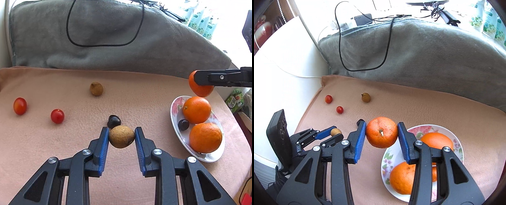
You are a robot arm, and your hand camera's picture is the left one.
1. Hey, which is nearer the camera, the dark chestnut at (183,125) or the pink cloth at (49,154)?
the pink cloth
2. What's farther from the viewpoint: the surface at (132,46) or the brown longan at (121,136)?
the surface at (132,46)
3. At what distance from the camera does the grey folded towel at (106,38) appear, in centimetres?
22.3 centimetres
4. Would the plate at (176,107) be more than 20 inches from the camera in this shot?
no
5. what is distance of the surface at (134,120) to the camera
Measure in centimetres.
22.0 centimetres
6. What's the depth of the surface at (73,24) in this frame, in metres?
0.177 metres
